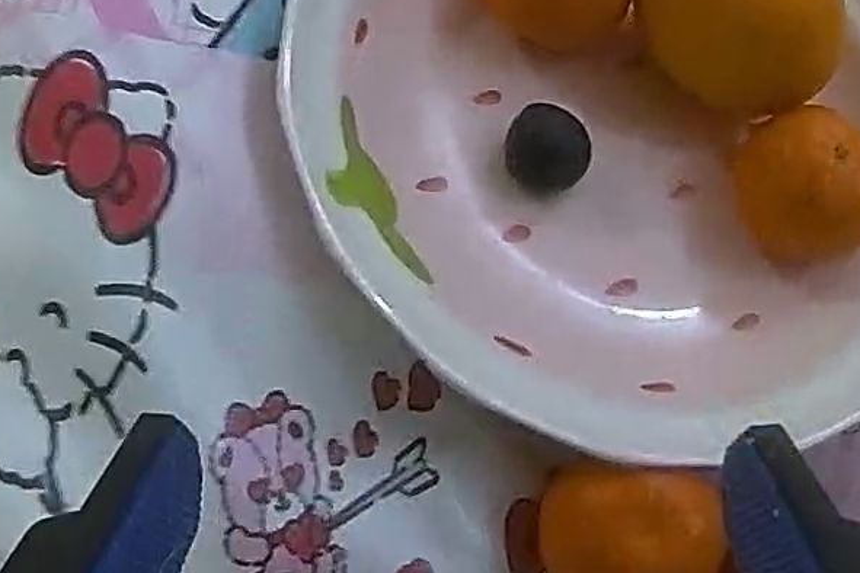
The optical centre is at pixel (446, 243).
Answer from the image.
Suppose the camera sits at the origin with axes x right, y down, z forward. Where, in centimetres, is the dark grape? (2.4, -1.5, 23.2)
